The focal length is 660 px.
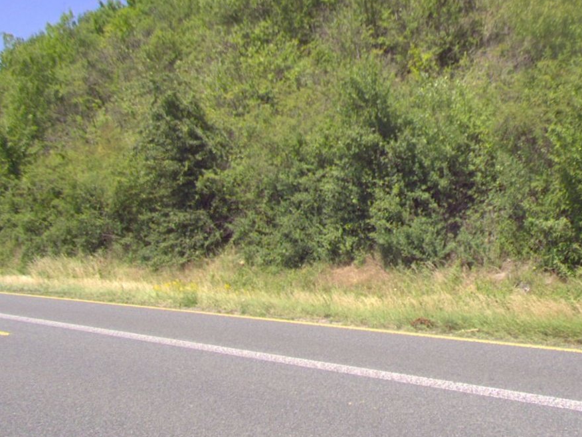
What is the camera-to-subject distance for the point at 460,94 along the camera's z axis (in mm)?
15344

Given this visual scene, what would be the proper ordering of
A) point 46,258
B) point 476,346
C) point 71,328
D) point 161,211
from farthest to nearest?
point 46,258 > point 161,211 > point 71,328 > point 476,346

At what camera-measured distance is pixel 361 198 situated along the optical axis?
15549 millimetres

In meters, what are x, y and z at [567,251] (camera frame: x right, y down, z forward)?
(5.15, 0.59, 12.04)

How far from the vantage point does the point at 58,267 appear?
23.4 metres

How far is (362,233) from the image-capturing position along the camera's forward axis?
1591 cm

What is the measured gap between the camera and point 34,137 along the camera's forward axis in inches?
1428

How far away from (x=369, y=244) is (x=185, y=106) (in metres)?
7.90

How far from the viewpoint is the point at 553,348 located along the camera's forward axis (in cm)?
831

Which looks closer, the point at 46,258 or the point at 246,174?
the point at 246,174

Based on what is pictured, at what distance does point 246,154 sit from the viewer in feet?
60.6

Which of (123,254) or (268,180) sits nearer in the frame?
(268,180)

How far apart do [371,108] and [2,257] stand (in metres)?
19.3

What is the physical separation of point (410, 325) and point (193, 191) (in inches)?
422

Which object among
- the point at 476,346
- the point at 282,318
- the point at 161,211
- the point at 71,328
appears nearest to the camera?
the point at 476,346

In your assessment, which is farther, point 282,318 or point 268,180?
point 268,180

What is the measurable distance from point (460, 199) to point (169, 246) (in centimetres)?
945

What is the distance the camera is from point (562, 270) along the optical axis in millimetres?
11933

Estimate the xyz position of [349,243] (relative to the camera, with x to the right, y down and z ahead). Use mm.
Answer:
(1416, 568, 15816)

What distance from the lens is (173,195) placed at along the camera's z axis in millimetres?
20384

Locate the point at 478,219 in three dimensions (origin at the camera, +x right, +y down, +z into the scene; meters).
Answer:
(4.07, 0.01, 14.10)

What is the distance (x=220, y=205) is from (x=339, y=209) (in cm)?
481

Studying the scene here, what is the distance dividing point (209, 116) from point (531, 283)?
11.7m
